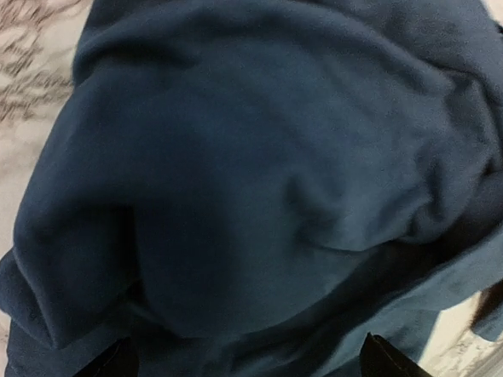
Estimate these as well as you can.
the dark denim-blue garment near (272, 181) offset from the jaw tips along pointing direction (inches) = 2
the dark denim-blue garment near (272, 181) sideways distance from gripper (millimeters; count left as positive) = -10
